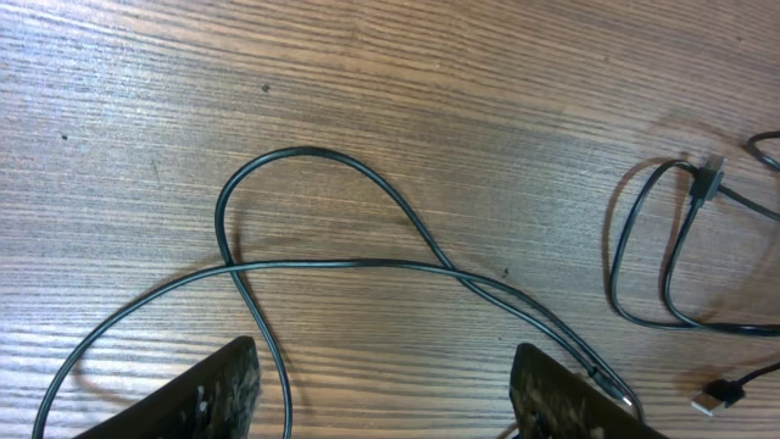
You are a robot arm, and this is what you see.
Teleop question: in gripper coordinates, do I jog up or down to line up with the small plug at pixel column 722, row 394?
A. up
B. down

B

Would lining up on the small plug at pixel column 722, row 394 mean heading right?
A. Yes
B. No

A

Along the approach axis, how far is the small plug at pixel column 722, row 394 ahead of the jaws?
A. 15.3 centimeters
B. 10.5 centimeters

B

